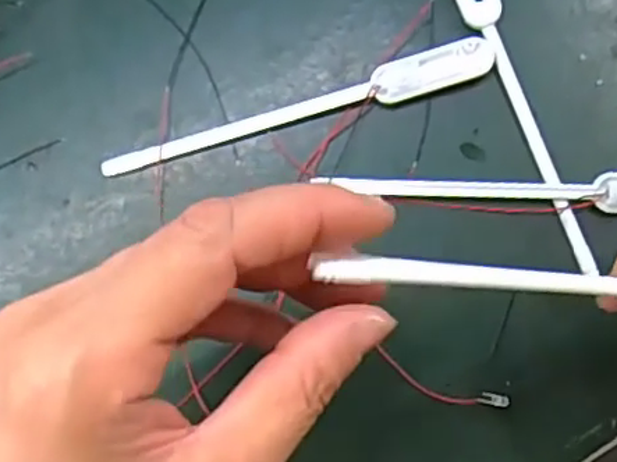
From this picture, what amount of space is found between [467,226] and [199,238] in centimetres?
14.8

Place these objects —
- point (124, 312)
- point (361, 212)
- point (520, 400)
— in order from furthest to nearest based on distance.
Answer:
1. point (520, 400)
2. point (361, 212)
3. point (124, 312)

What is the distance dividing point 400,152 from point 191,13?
9.4cm

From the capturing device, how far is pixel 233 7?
305 mm

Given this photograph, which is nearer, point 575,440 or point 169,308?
point 169,308

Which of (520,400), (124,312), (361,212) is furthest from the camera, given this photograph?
(520,400)

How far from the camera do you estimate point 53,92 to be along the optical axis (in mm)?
302

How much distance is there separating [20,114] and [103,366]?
0.554ft

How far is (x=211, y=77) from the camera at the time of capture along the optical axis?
0.989ft

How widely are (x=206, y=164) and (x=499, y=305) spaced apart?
0.383ft

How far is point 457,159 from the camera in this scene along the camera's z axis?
294mm

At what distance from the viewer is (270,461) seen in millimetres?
187

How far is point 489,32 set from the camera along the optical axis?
29.4cm

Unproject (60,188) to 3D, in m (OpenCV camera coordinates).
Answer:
(-0.091, -0.016, 0.301)

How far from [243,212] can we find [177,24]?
153 millimetres

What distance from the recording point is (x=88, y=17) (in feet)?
0.997

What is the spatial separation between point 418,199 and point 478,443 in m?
0.089

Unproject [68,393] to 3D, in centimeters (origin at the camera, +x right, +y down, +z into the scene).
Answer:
(-4.7, 3.2, 16.1)

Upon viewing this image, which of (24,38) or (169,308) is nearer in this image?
(169,308)

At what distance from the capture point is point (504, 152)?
293 mm

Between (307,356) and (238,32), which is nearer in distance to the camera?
(307,356)

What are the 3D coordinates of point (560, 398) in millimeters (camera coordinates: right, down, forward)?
(89, 60, 283)

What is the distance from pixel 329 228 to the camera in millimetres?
183
